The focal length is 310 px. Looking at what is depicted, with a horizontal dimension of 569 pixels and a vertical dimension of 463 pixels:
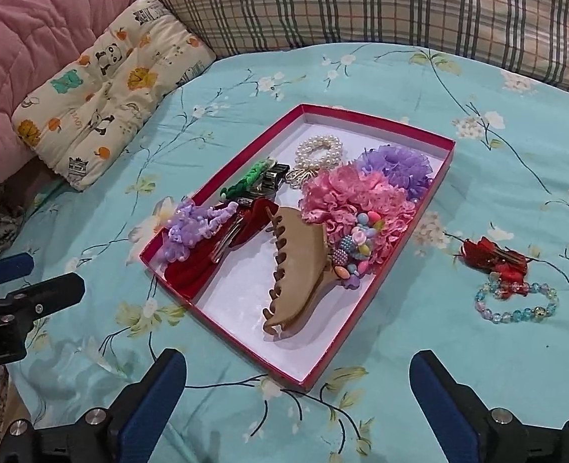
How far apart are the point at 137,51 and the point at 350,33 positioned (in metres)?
0.439

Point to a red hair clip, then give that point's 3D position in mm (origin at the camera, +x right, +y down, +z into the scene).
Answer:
(490, 255), at (170, 15, 215)

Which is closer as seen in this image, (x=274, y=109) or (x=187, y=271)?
(x=187, y=271)

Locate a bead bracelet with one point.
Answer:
(515,299)

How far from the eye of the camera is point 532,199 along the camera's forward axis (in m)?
0.246

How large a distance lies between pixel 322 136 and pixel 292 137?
0.049m

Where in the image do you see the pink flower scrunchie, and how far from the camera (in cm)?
[354, 199], 24.0 cm

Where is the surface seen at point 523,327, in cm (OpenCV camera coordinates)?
(18.3, 6.8, 17.6)

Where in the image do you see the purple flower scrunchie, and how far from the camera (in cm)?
[394, 164], 28.2 cm

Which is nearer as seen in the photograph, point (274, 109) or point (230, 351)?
point (230, 351)

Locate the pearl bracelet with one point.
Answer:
(319, 150)

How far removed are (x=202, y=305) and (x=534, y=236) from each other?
0.317 metres

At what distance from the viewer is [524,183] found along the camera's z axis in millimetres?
260

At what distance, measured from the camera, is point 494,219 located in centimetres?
25.3

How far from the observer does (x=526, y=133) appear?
0.936ft

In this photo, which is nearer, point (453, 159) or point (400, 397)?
point (400, 397)

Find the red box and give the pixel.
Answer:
[241, 322]

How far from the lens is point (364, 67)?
413 millimetres

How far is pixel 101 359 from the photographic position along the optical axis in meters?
0.239

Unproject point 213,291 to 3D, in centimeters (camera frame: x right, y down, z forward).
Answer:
(-6.4, 5.3, 26.8)

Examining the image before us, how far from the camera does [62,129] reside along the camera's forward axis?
1.455 feet

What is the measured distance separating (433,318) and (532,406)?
0.342ft

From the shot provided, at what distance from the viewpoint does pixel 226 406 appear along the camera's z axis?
19.1 cm
